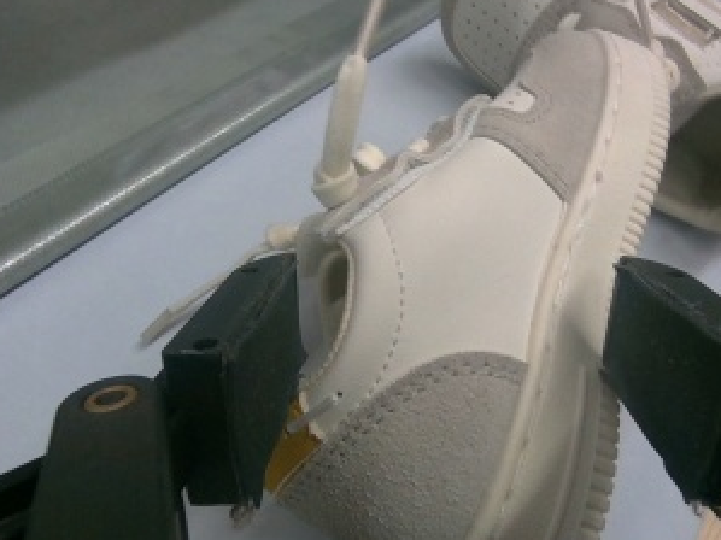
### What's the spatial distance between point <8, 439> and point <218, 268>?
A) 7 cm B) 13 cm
A

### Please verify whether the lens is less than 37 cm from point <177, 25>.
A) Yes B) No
A

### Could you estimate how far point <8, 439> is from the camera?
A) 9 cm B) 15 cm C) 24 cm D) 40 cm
B

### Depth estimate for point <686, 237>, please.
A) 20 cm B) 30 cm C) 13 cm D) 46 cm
A

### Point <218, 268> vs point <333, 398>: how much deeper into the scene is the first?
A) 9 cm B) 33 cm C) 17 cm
A

